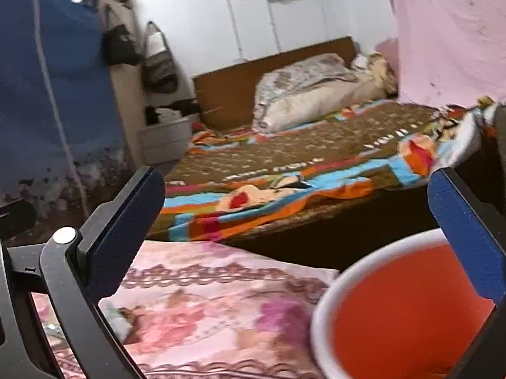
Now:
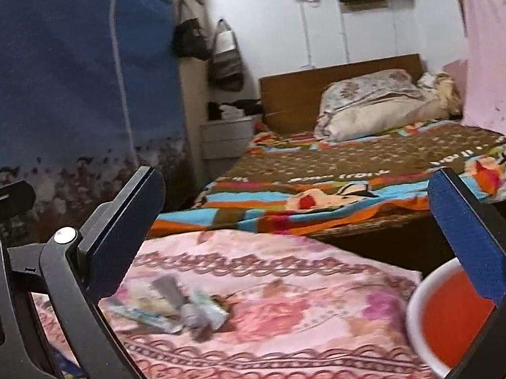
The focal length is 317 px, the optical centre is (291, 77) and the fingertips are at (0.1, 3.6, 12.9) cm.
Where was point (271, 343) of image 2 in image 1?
[165, 355]
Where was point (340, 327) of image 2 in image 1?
[228, 339]
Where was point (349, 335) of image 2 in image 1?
[235, 347]
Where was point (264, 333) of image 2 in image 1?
[161, 345]
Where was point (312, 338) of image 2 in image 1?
[200, 350]
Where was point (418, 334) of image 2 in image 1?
[322, 343]
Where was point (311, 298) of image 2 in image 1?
[207, 308]
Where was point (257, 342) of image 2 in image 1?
[154, 354]
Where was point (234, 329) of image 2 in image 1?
[138, 340]
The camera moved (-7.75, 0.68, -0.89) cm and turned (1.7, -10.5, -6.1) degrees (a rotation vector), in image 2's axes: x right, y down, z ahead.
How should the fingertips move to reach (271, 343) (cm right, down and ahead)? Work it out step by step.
Match in image 1: (165, 355)
Lens distortion: too large to triangulate
Depth: about 18.2 cm
Right of the camera: about -1.5 cm
Down from the camera: about 21.0 cm
Offset = (right, down, depth) - fingertips = (-1.5, 21.0, 18.2) - (0.1, 3.6, 12.9) = (-1.6, 17.4, 5.3) cm
Would closing now pinch that exact spot? no
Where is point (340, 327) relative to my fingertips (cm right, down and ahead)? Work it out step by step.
Match in image 1: (228, 339)
Lens distortion: too large to triangulate
Depth: about 19.3 cm
Right of the camera: about 3.9 cm
Down from the camera: about 20.2 cm
Offset = (right, down, depth) - fingertips = (3.9, 20.2, 19.3) - (0.1, 3.6, 12.9) = (3.8, 16.6, 6.4) cm
Would closing now pinch that exact spot? no
